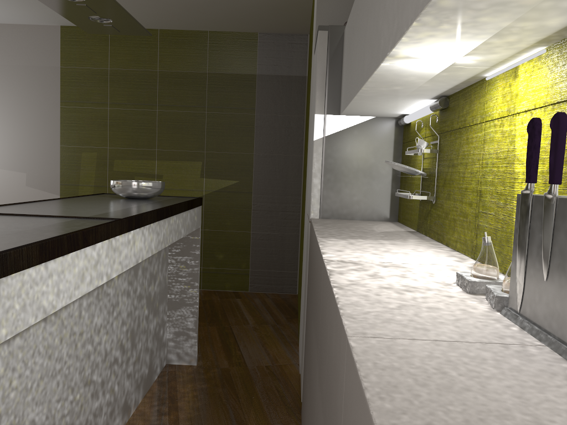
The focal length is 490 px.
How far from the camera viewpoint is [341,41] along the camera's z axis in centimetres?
253

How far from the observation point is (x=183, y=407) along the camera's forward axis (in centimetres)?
272

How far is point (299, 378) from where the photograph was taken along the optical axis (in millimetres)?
3171

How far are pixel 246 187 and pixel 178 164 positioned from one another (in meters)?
0.77

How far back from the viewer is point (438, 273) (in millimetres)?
1254

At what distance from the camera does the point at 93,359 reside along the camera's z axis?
6.80 feet

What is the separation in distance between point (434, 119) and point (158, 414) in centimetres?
205

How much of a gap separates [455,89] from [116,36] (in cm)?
442

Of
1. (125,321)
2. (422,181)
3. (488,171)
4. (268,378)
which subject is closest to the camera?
(488,171)

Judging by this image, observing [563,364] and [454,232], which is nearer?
[563,364]

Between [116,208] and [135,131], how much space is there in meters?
3.23

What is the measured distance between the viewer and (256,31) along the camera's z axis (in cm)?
506

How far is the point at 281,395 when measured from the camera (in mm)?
2919

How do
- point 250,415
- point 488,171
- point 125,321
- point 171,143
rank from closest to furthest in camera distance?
point 488,171 < point 125,321 < point 250,415 < point 171,143

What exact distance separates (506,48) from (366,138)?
1444 millimetres

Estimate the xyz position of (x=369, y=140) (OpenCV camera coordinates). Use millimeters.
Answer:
(451, -376, 2573)

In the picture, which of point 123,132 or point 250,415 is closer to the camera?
point 250,415

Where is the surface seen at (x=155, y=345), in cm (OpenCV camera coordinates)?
(-79, 82, 303)

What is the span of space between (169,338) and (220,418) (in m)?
0.84

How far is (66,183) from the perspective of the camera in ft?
17.4

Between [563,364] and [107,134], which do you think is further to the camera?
[107,134]

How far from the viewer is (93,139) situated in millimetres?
5247

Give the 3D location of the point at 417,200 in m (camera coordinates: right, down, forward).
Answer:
(0.60, -0.05, 2.21)
